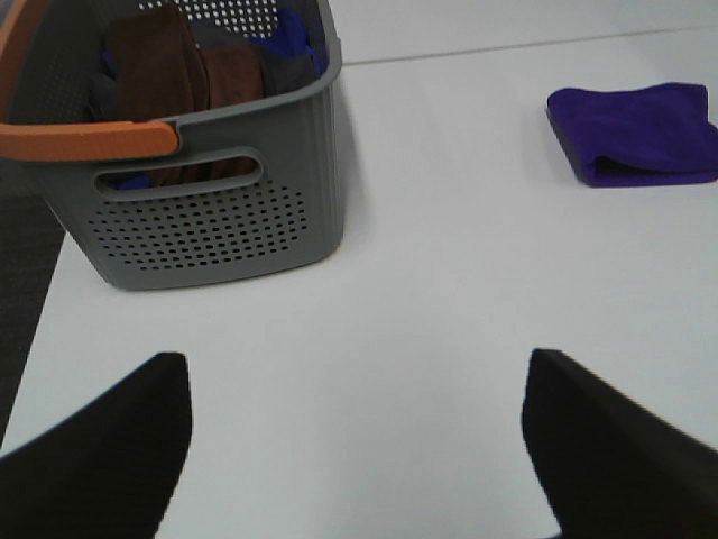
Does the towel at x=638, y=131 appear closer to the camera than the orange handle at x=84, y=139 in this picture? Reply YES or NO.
NO
